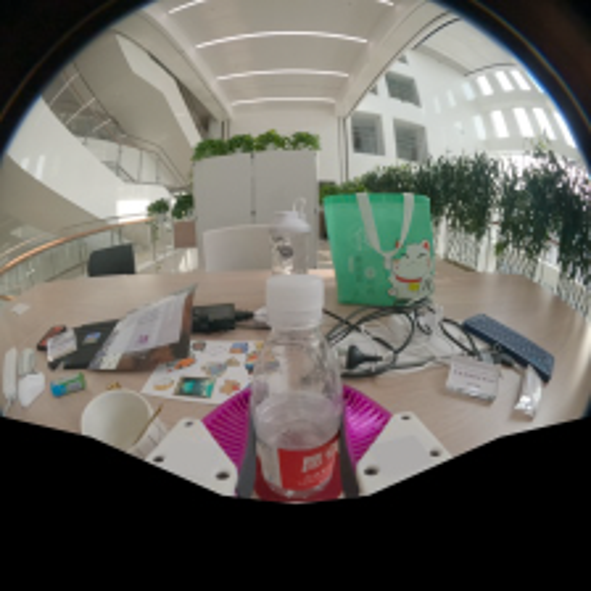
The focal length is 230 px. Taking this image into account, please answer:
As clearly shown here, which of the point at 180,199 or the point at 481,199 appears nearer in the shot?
the point at 481,199

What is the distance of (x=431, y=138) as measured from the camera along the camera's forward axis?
4337 mm

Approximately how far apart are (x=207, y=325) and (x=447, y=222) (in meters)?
3.096

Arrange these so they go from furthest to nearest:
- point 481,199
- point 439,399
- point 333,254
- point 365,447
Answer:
point 481,199
point 333,254
point 439,399
point 365,447

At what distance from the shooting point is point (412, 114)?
14.683 ft

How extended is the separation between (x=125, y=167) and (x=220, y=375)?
191.56 inches

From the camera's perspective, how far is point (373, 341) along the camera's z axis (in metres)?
0.363

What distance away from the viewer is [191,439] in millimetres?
75

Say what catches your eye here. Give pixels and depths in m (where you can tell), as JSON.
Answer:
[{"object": "clear plastic water bottle", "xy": [296, 397]}, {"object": "green bag", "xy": [383, 244], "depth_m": 0.456}, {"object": "white cup", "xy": [120, 418], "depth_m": 0.146}, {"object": "bench", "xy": [449, 304], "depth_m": 0.519}]

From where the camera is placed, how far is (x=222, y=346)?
0.364m

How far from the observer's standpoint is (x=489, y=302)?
52.3cm

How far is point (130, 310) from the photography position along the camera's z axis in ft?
1.631

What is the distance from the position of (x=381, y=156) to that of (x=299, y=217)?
6.611m

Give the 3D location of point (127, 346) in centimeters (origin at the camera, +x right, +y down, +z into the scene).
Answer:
(-30.2, 9.4, 32.1)

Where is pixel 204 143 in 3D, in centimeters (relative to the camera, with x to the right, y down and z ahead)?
(-116.3, -189.1, 226.0)

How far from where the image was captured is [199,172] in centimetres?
236.6

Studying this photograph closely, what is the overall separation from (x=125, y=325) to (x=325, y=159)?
685.2 centimetres

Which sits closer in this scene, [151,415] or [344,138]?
[151,415]
